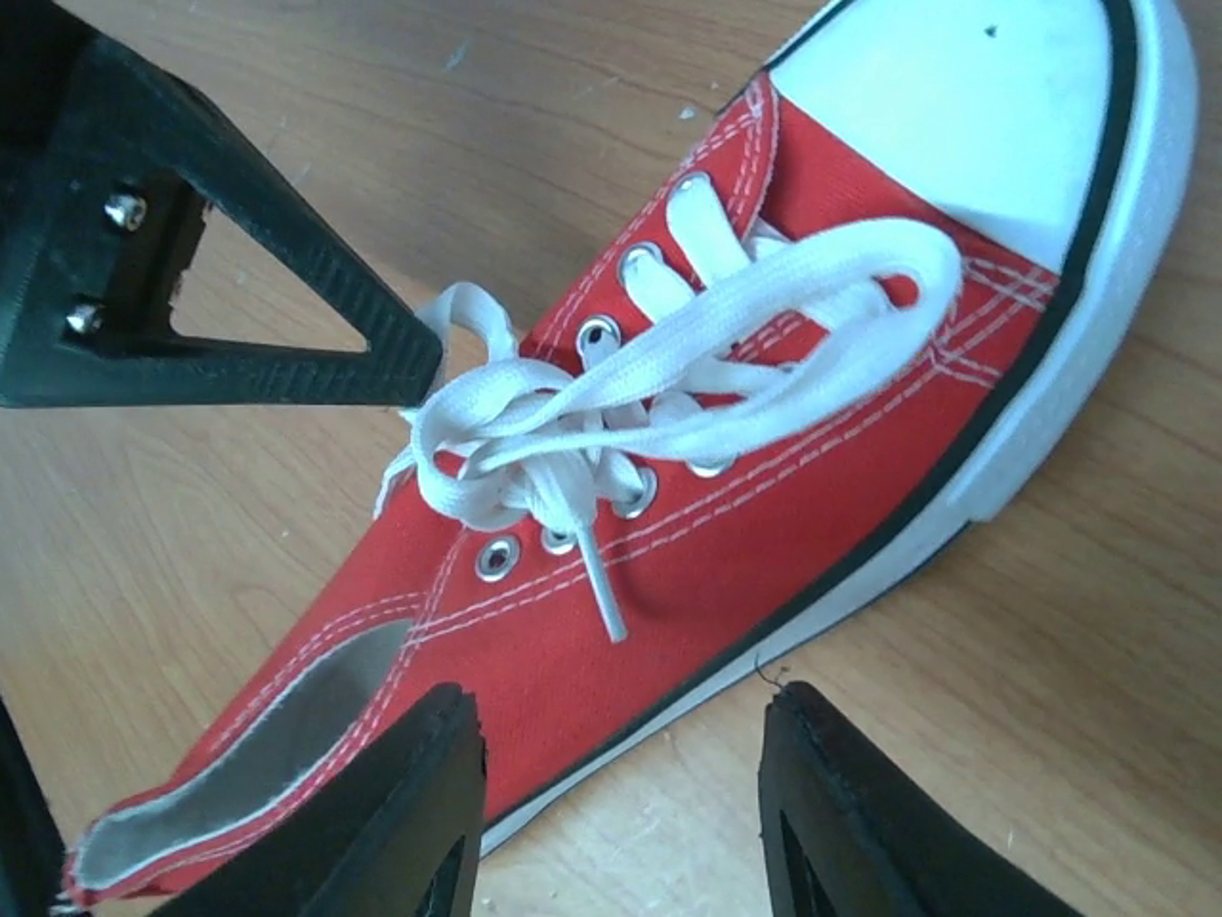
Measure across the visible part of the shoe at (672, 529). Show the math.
Physical size ≈ 8.1 cm
Opposite edges: (527, 333), (770, 660)
Apparent size = √((770 − 527)² + (660 − 333)²) = 407 px
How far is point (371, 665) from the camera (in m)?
0.15
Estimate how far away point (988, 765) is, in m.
0.14
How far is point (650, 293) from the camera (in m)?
0.14
